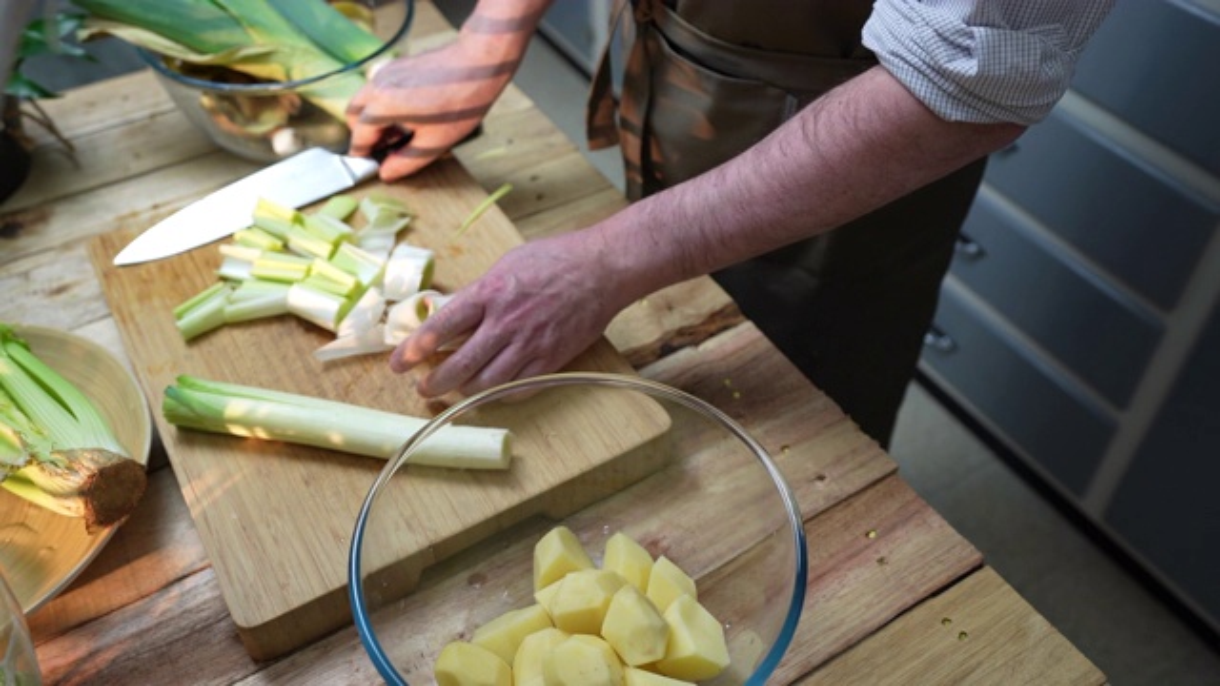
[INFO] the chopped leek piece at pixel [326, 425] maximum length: 8.7 in
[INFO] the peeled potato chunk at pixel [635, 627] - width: 1.6 in
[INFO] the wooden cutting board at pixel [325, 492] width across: 12.5 in
